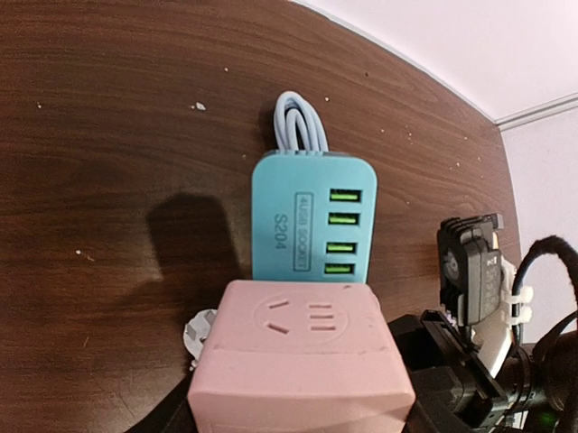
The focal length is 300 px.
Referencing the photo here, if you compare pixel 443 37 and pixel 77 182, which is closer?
pixel 77 182

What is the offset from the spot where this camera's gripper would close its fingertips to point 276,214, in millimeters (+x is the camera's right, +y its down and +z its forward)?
(-9, -57, 27)

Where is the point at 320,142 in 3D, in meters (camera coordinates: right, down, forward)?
(0.021, -0.073, 0.263)

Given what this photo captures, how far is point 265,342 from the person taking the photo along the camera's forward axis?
0.084 m

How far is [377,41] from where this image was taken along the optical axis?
37.9cm

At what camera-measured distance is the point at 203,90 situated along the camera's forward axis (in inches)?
8.87

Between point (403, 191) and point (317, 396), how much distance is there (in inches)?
12.56

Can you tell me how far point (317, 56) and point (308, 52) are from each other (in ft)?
0.039

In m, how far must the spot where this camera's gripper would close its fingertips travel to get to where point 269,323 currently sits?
0.024

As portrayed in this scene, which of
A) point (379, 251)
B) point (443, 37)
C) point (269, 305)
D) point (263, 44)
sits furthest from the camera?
point (443, 37)

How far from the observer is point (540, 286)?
58.1 cm

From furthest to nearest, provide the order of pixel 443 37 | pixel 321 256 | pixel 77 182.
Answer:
pixel 443 37 > pixel 77 182 > pixel 321 256

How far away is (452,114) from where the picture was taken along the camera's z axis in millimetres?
478

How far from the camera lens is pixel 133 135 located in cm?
19.0

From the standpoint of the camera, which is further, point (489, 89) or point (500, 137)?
point (500, 137)

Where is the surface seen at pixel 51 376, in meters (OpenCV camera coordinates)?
(-0.159, 0.098, 0.135)

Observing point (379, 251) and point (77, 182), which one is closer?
point (77, 182)

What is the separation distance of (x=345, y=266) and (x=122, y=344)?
154mm

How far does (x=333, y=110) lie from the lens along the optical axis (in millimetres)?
303

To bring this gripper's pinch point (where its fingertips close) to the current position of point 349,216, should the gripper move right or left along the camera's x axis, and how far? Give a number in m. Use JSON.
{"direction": "right", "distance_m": 0.020}

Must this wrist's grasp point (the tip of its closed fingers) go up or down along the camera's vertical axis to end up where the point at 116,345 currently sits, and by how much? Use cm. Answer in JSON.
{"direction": "down", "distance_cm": 2.6}

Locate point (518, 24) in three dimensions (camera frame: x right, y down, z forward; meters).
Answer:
(0.356, -0.321, 0.323)

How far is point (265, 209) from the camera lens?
0.120 meters

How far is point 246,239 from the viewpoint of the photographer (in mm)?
229

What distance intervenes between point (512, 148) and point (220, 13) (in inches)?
30.42

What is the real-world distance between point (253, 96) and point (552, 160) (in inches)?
30.16

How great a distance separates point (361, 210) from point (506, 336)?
4.50 inches
